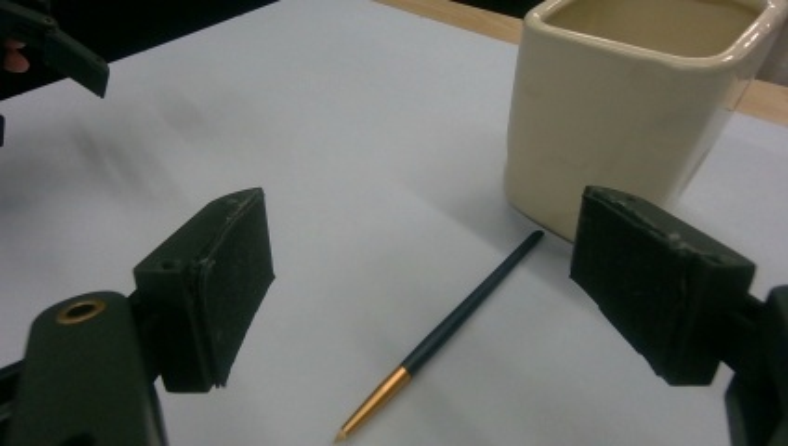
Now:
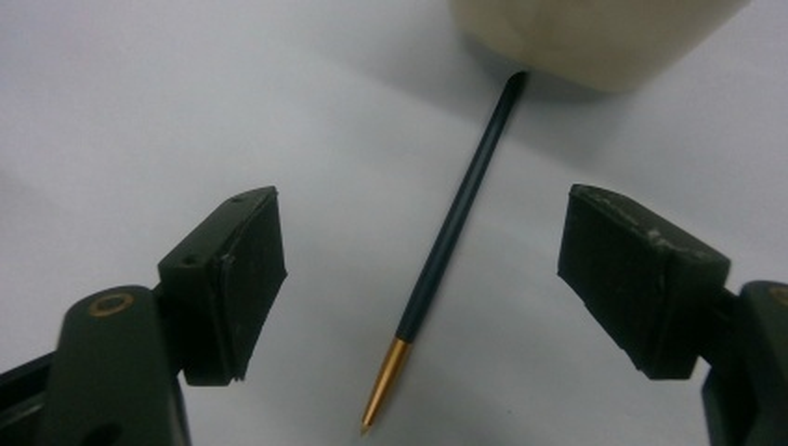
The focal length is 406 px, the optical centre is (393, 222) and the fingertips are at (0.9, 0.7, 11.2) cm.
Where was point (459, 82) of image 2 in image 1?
[499, 230]
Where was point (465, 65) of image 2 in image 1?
[505, 222]
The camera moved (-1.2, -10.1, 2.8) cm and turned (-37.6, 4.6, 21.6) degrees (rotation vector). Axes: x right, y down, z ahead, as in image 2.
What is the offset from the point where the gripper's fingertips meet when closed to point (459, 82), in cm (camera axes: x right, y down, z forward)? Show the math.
In image 1: (499, 230)
Lens distortion: small
With the camera's turn undone = (499, 230) rotated by (37.6, -4.6, -21.6) degrees = (423, -117)
Disparity in y = -117 − 82 = -199 px
Pixels from centre = -117 − 222 = -339 px
Depth = (focal length × move down − pixels from centre × move ahead) ÷ disparity = (406 × (-10.1) − (-339) × 2.8) ÷ (-199) = (-4100.6 − (-949.2)) ÷ (-199) = -3151.4 ÷ (-199) = 15.8 cm
Right of the camera = (x − centre x) × depth ÷ focal length = (459 − 393) × 15.8 ÷ 406 = 2.6 cm
Down from the camera = (y − centre y) × depth ÷ focal length = (82 − 222) × 15.8 ÷ 406 = -5.4 cm
Offset = (right, down, depth) − fingertips = (2.6, -5.4, 15.8) − (0.9, 0.7, 11.2) = (1.7, -6.1, 4.6) cm
Would closing now pinch that exact spot? no
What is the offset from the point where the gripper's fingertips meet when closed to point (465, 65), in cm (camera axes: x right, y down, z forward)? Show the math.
In image 1: (505, 222)
Lens distortion: small
With the camera's turn undone = (505, 222) rotated by (37.6, -4.6, -21.6) degrees = (427, -133)
Disparity in y = -133 − 65 = -198 px
Pixels from centre = -133 − 222 = -355 px
Depth = (focal length × move down − pixels from centre × move ahead) ÷ disparity = (406 × (-10.1) − (-355) × 2.8) ÷ (-198) = (-4100.6 − (-994)) ÷ (-198) = -3106.6 ÷ (-198) = 15.7 cm
Right of the camera = (x − centre x) × depth ÷ focal length = (465 − 393) × 15.7 ÷ 406 = 2.8 cm
Down from the camera = (y − centre y) × depth ÷ focal length = (65 − 222) × 15.7 ÷ 406 = -6.1 cm
Offset = (right, down, depth) − fingertips = (2.8, -6.1, 15.7) − (0.9, 0.7, 11.2) = (1.9, -6.8, 4.5) cm
Would closing now pinch that exact spot? no
